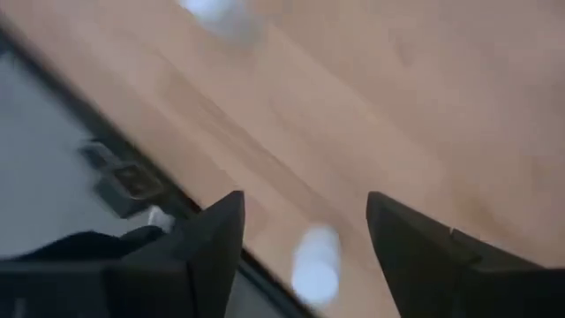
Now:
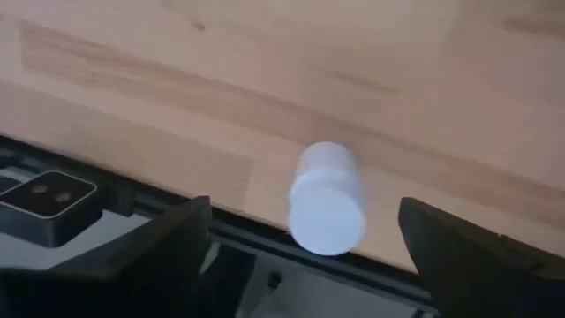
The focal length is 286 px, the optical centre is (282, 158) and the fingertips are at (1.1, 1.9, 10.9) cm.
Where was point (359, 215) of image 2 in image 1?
[335, 282]
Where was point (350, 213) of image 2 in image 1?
[330, 278]
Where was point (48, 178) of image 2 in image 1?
[133, 168]
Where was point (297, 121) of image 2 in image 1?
[312, 203]
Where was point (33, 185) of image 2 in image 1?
[124, 169]
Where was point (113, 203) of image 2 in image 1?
[163, 202]
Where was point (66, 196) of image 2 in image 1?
[142, 186]
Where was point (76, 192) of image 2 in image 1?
[149, 186]
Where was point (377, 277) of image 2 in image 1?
out of view
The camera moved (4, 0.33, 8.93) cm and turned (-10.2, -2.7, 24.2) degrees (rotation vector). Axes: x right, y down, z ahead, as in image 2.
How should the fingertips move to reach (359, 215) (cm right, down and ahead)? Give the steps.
Same point in image 1: (335, 282)
Lens distortion: small
Corrected for the turn = (335, 282) rotated by (10.2, 2.7, -24.2) degrees = (380, 194)
Shift in x = 380 - 359 = 21 px
Pixels from centre = 380 - 282 = 98 px
Depth = (focal length · move right - pixels from centre · move ahead) / shift = (286 · 4 - 98 · 8.93) / 21 = (1144 - 875.14) / 21 = 268.86 / 21 = 12.8 cm
Right of the camera = (x - centre x) · depth / focal length = (359 - 282) · 12.8 / 286 = 3.4 cm
Down from the camera = (y - centre y) · depth / focal length = (215 - 158) · 12.8 / 286 = 2.6 cm
From the fingertips = (right, down, depth) - fingertips = (3.4, 2.6, 12.8) - (1.1, 1.9, 10.9) = (2.3, 0.7, 1.9) cm
Would closing now pinch that exact spot? maybe
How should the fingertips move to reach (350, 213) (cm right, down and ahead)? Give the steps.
Same point in image 1: (330, 278)
Lens distortion: small
Corrected for the turn = (330, 278) rotated by (10.2, 2.7, -24.2) degrees = (374, 193)
Shift in x = 374 - 350 = 24 px
Pixels from centre = 374 - 282 = 92 px
Depth = (focal length · move right - pixels from centre · move ahead) / shift = (286 · 4 - 92 · 8.93) / 24 = (1144 - 821.56) / 24 = 322.44 / 24 = 13.4 cm
Right of the camera = (x - centre x) · depth / focal length = (350 - 282) · 13.4 / 286 = 3.2 cm
Down from the camera = (y - centre y) · depth / focal length = (213 - 158) · 13.4 / 286 = 2.6 cm
From the fingertips = (right, down, depth) - fingertips = (3.2, 2.6, 13.4) - (1.1, 1.9, 10.9) = (2.1, 0.7, 2.5) cm
Would closing now pinch that exact spot? no
